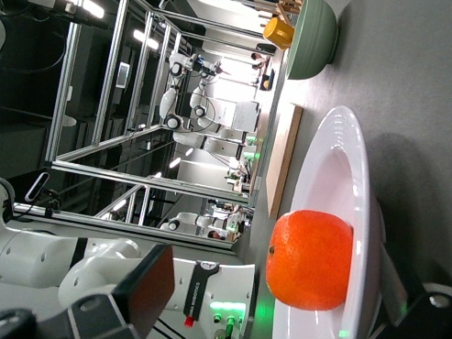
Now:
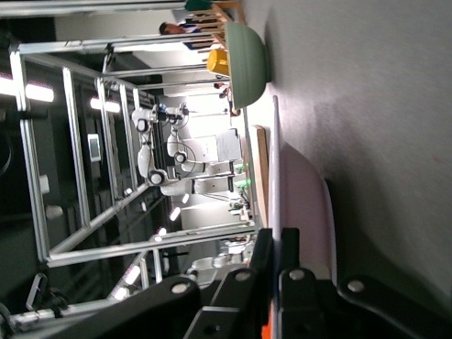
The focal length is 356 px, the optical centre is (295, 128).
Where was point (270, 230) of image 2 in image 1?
moved
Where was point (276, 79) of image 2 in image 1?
[341, 62]
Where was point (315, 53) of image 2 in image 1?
[414, 43]
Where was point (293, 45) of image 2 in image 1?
[382, 32]
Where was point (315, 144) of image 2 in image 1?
[377, 131]
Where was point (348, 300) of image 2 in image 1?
on the gripper
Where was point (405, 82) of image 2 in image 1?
out of view
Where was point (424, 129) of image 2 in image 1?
out of view
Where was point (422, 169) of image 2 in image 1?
out of view
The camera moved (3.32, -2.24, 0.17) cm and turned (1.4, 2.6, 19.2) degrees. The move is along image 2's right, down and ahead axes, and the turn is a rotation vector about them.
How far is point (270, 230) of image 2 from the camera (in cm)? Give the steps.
In image 1: it moved, so can't triangulate
Depth by eye ≈ 15.6 cm
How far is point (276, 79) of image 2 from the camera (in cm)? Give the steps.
In image 1: (341, 62)
Lens distortion: small
Corrected for the turn = (341, 62) rotated by (-1.4, -2.6, -19.2) degrees = (302, 62)
Parallax in x = 302 − 276 = 26 px
Pixels from centre = 302 − 295 = 7 px
Depth = (focal length × move right − pixels from centre × move ahead) ÷ parallax = (356 × 3.32 − 7 × 0.17) ÷ 26 = (1181.92 − 1.19) ÷ 26 = 1180.73 ÷ 26 = 45.4 cm
